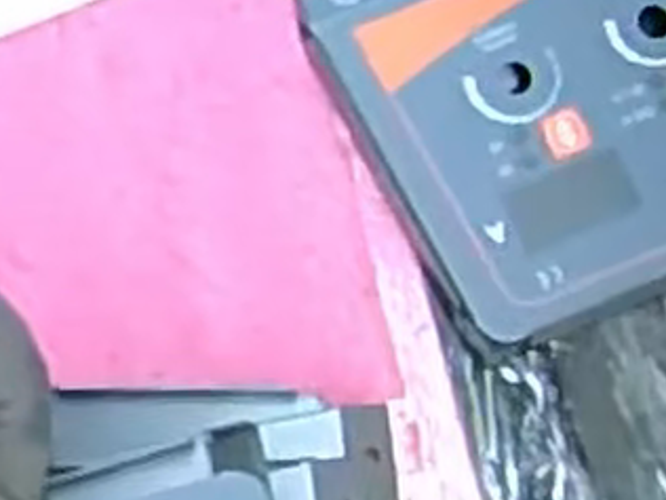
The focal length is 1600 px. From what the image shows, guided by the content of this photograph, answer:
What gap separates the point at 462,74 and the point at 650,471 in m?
0.134

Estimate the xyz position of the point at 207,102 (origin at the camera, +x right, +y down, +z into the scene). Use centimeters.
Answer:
(-4.0, -4.7, 51.1)

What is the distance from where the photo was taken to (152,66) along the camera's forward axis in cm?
51.3

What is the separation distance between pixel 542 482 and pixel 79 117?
0.602 feet

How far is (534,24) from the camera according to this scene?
0.501 metres

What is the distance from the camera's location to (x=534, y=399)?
50.2cm

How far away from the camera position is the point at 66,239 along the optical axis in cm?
50.0

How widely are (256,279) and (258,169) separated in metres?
0.035

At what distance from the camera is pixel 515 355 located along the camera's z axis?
504 mm

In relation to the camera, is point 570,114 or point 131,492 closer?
point 131,492

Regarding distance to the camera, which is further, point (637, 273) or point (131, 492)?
point (637, 273)

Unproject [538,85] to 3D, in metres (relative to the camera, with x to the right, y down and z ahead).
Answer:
(0.064, -0.051, 0.499)

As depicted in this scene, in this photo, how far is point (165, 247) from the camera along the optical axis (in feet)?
1.645

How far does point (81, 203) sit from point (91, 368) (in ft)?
0.174

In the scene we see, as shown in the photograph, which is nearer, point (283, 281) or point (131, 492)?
point (131, 492)

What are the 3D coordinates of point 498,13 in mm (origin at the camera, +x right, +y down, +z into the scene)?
(52, -74, 500)

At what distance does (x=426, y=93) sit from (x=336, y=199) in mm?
44

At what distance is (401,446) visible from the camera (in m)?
0.489

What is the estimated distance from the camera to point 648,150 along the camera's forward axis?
49.5 centimetres

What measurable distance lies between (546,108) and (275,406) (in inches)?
4.86

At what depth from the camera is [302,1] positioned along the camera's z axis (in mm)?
506
